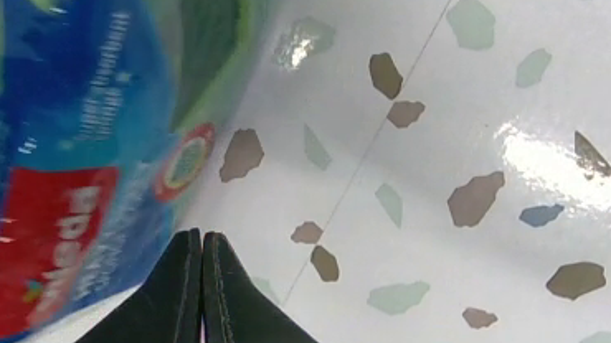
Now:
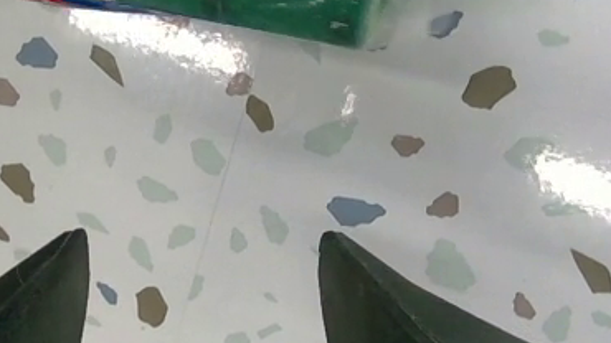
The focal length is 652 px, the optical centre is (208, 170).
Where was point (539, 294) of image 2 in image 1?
out of view
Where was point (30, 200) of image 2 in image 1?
hidden
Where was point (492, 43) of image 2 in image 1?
[590, 241]
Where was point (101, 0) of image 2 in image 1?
moved
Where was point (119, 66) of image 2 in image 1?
hidden
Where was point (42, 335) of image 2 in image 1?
on the gripper
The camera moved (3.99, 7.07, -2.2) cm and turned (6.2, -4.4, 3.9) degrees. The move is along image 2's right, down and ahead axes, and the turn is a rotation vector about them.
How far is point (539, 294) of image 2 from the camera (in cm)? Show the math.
Match in image 1: out of view, so can't triangulate
Depth by eye ≈ 21.6 cm
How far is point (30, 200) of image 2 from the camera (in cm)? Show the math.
Match in image 1: hidden, so can't triangulate
Depth by eye ≈ 27.7 cm
